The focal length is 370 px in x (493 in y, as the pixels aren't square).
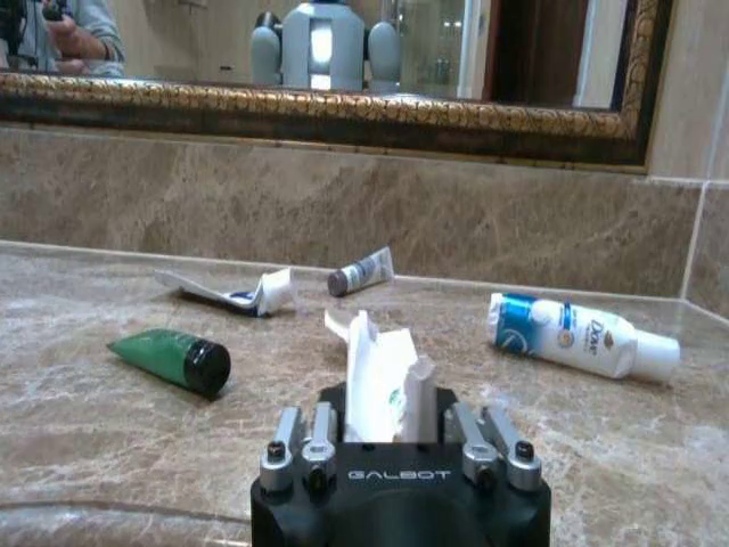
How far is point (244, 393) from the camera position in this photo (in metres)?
0.243

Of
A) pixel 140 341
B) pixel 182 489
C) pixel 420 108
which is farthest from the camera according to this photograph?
pixel 420 108

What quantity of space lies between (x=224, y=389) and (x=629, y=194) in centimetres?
51.6

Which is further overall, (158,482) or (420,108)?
(420,108)

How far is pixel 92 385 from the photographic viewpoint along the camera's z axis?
0.238 meters

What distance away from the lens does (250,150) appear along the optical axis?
496 millimetres

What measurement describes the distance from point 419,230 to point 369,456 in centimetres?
39.1

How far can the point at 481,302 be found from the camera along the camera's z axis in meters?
0.445

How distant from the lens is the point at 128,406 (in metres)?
0.221

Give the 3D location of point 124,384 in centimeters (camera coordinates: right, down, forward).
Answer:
(-16.0, 5.1, 24.2)

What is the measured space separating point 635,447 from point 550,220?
31.6 cm

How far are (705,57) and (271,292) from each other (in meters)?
0.580

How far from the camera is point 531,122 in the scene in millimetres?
461

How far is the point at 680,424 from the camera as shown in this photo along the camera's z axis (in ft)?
0.799

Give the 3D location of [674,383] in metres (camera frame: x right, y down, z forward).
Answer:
(0.245, 0.061, 0.293)

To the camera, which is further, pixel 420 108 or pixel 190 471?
pixel 420 108

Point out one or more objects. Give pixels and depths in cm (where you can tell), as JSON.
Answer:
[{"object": "white-and-blue tube", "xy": [581, 333], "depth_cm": 29.2}, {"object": "small grey-capped tube", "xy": [361, 271], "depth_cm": 44.7}, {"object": "black cap", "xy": [209, 368], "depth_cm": 22.9}, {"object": "flat white crumpled strip", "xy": [378, 382]}]

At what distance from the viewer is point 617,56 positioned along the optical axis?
0.462 meters
